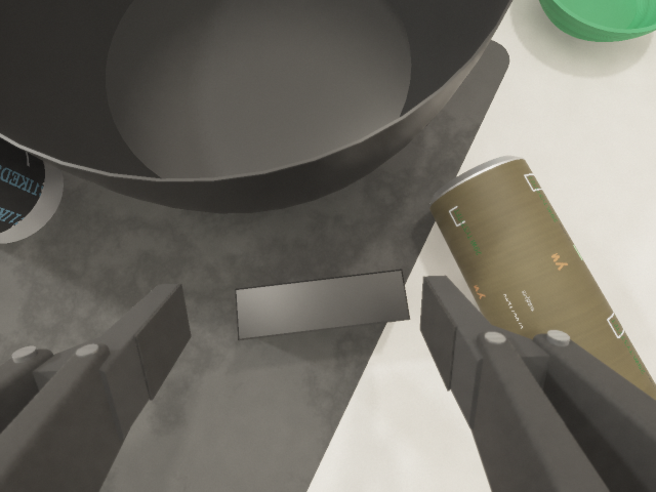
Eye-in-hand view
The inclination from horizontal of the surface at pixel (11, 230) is 89°.
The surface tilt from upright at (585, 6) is 90°.
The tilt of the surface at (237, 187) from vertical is 1°.
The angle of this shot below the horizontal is 77°.
